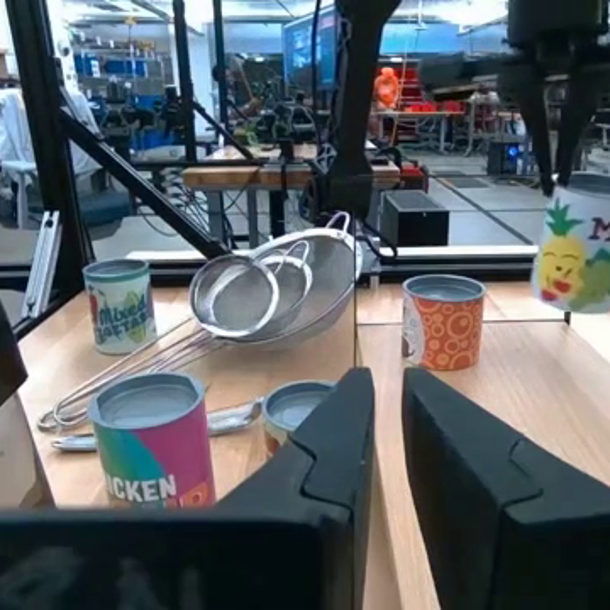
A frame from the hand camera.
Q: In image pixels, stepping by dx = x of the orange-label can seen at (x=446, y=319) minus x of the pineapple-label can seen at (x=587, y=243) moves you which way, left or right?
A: left
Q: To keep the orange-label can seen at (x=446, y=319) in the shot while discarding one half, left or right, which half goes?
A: left
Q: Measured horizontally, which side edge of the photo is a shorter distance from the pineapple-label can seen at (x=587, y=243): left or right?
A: right
